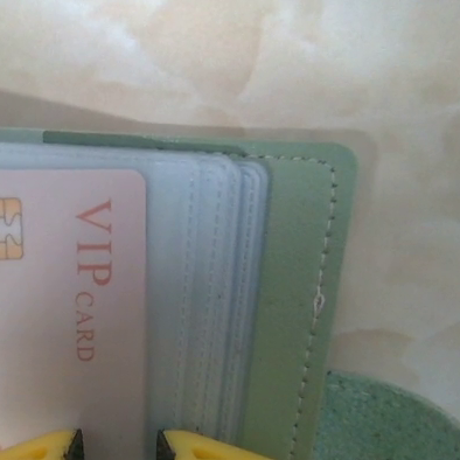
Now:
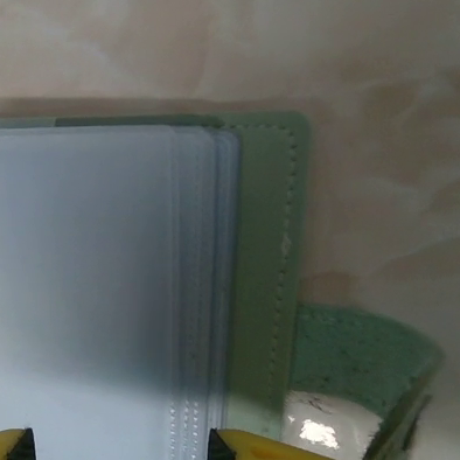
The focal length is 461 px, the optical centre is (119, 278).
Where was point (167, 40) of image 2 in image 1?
[210, 32]
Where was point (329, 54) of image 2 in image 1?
[408, 71]
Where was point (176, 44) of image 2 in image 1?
[221, 39]
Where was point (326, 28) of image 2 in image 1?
[407, 39]
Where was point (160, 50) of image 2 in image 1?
[200, 44]
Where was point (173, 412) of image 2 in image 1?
out of view
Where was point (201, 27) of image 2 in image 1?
[254, 21]
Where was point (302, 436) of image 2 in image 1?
out of view
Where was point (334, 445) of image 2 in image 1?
out of view
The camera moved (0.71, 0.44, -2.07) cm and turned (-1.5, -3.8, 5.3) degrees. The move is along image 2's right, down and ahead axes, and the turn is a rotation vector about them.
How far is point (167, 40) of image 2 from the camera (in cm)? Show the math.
Same point in image 1: (210, 32)
Lens distortion: small
Without the rotation = (210, 32) rotated by (1.5, 3.8, -5.3) degrees = (219, 4)
Disparity in x = 219 - 167 = 52 px
Pixels from centre = 219 - 119 = 100 px
Depth = (focal length × move right - pixels from centre × move ahead) / disparity = (461 × 0.71 - 100 × (-2.07)) / 52 = (327.31 - (-207)) / 52 = 534.31 / 52 = 10.3 cm
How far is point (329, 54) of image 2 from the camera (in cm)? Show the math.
Same point in image 1: (408, 71)
Lens distortion: small
Without the rotation = (408, 71) rotated by (1.5, 3.8, -5.3) degrees = (434, 18)
Disparity in x = 434 - 329 = 105 px
Pixels from centre = 434 - 119 = 315 px
Depth = (focal length × move right - pixels from centre × move ahead) / disparity = (461 × 0.71 - 315 × (-2.07)) / 105 = (327.31 - (-652.05)) / 105 = 979.36 / 105 = 9.3 cm
